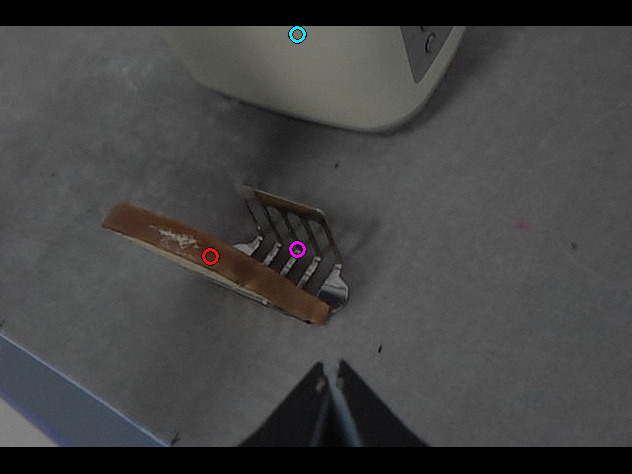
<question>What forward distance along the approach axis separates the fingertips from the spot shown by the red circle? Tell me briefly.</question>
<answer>0.181 m from the fingertips.</answer>
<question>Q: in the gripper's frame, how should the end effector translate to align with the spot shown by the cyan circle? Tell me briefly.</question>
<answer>Translate 0.022 m to the left and 0.078 m up.</answer>
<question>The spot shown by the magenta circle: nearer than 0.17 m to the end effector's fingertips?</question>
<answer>No</answer>
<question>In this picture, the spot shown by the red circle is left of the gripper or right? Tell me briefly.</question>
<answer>From what I can see, left.</answer>
